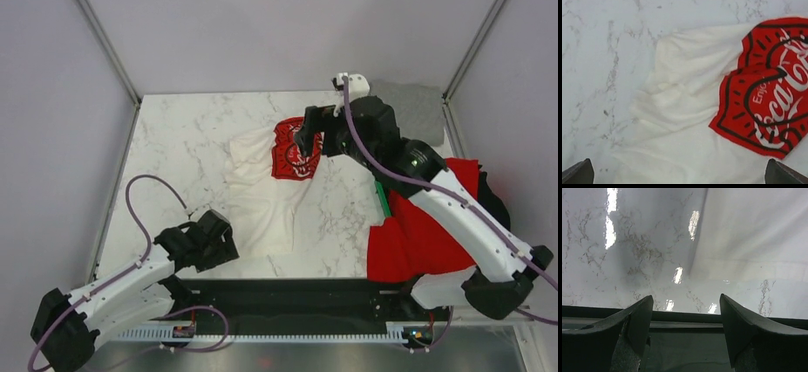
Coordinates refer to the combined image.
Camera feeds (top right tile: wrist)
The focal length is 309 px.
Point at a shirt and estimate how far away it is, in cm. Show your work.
Location: (675, 165)
Endpoints: (635, 96), (784, 158)
Size in the image = sqrt((784 - 635)^2 + (158 - 96)^2) = 161 px
Actual size: about 29.3 cm
Distance from the camera = focal length * actual size / size in the image = 309 * 29.3 / 161 = 56.2 cm
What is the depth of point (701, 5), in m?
0.61
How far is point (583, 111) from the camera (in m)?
0.62
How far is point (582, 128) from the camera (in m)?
0.61
